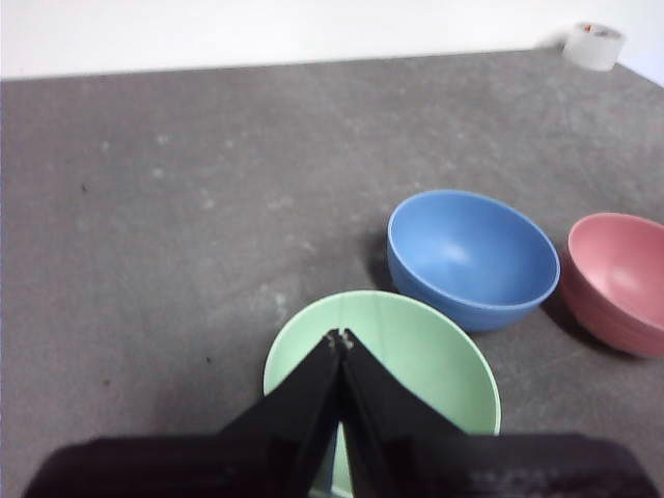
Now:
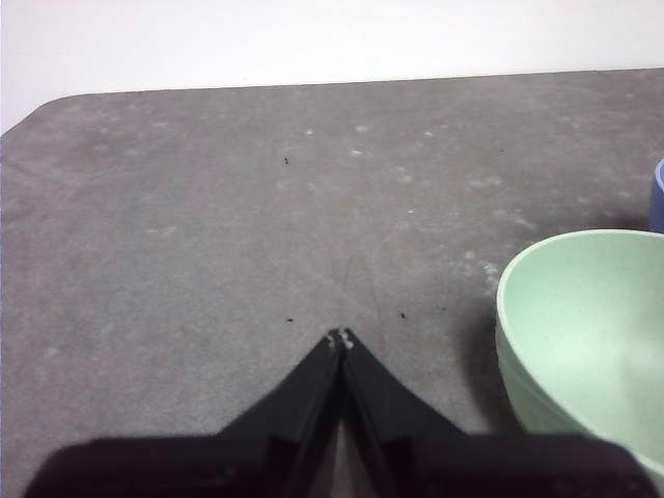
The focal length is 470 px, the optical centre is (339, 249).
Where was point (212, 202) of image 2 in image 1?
[6, 254]
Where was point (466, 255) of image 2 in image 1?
[261, 288]
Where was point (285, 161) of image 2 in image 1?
[83, 189]
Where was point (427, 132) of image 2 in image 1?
[229, 142]
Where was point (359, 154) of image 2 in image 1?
[161, 174]
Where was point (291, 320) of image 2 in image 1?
[107, 382]
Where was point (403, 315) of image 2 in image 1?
[208, 360]
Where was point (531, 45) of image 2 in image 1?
[321, 35]
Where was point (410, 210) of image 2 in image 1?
[213, 242]
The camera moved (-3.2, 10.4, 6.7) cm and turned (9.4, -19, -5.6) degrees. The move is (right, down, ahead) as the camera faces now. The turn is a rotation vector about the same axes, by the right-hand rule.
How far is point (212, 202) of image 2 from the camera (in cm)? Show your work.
Same point in image 1: (6, 254)
Lens distortion: small
Corrected for the turn = (6, 254) rotated by (-9.4, 19, 5.6) degrees = (197, 305)
Shift in y = 305 - 202 = 103 px
Pixels from centre = 305 - 249 = 56 px
Depth = (focal length · move down - pixels from centre · move ahead) / shift = (470 · 10.4 - 56 · 6.7) / 103 = (4888 - 375.2) / 103 = 4512.8 / 103 = 43.8 cm
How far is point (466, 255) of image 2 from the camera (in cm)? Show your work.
Same point in image 1: (261, 288)
Lens distortion: small
Corrected for the turn = (261, 288) rotated by (-9.4, 19, 5.6) degrees = (411, 368)
Shift in y = 368 - 255 = 113 px
Pixels from centre = 368 - 249 = 119 px
Depth = (focal length · move down - pixels from centre · move ahead) / shift = (470 · 10.4 - 119 · 6.7) / 113 = (4888 - 797.3) / 113 = 4090.7 / 113 = 36.2 cm
